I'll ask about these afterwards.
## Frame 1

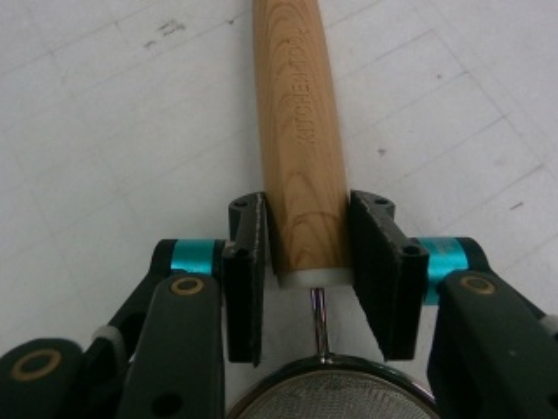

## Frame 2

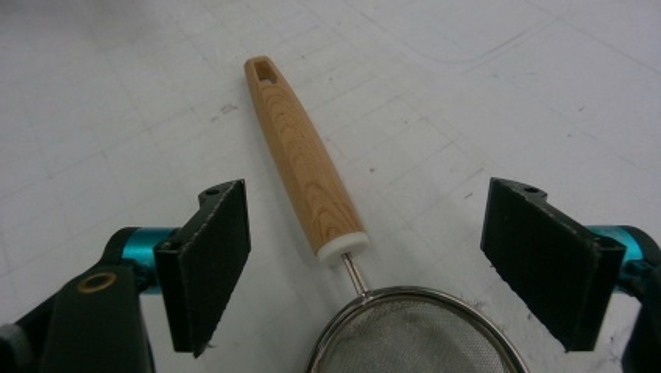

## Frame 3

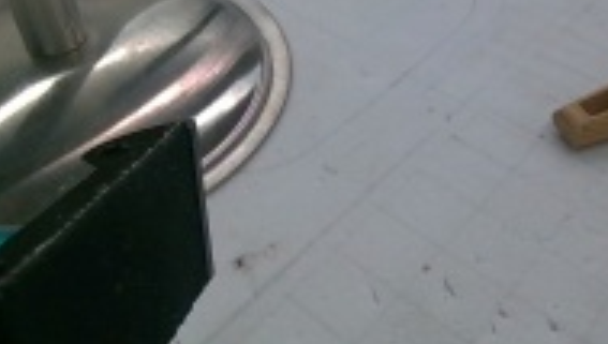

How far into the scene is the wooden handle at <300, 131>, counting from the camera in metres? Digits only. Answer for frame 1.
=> 0.091
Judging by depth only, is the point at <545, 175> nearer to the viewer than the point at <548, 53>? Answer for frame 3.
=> Yes.
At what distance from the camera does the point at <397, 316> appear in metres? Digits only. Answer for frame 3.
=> 0.191
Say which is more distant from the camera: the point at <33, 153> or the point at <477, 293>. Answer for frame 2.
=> point at <33, 153>
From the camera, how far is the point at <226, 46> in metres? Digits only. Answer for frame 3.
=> 0.265
